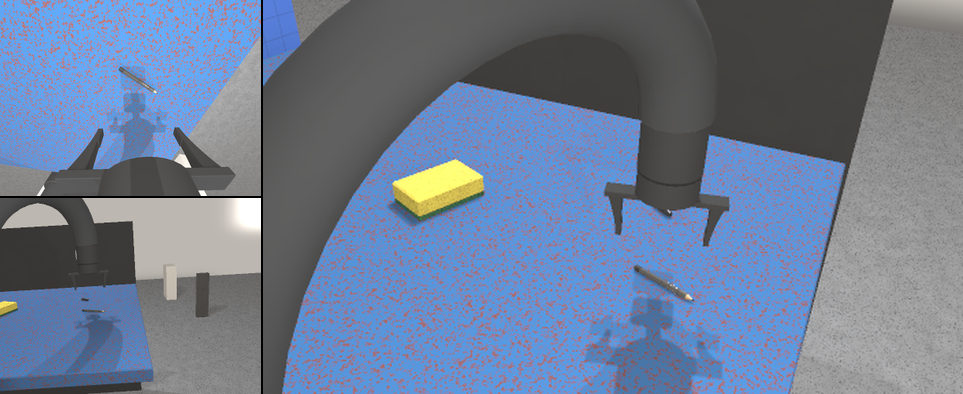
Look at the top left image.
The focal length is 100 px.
### For this image, determine the depth of the pencil at column 137, row 80. [metres]
0.175 metres.

### Ranking point column 185, row 68 and point column 211, row 133 by distance from the camera, which comes out farther?
Point column 211, row 133.

### Which of these two is further from the camera: point column 255, row 49, point column 143, row 74?
Point column 255, row 49.

### distance camera point column 48, row 82
[metres]
0.185 metres.

### What's the range from the camera to point column 205, row 106 in metres?
0.206 metres.

### please estimate depth for point column 44, row 83
[metres]
0.186 metres.

### how far between the pencil at column 137, row 80 and point column 48, row 82
[metres]
0.169 metres.

